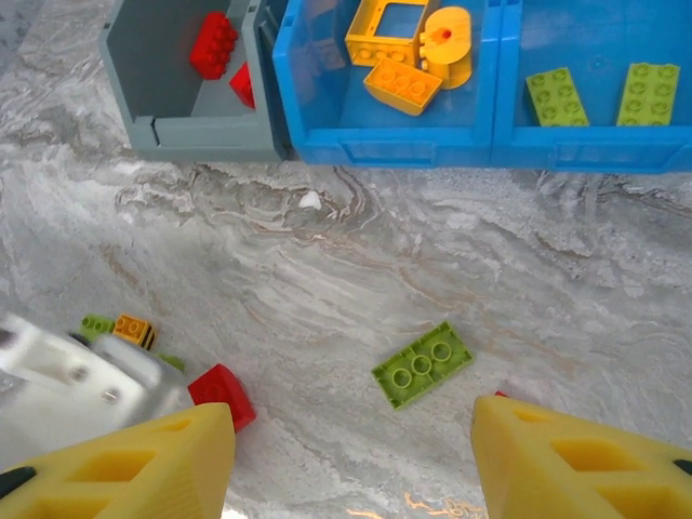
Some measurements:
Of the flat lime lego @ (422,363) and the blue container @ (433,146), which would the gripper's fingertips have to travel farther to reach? the blue container
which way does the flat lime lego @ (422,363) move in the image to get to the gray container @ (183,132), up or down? up
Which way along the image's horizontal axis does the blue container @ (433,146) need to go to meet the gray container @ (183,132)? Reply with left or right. left
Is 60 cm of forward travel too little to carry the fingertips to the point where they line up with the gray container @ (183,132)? no
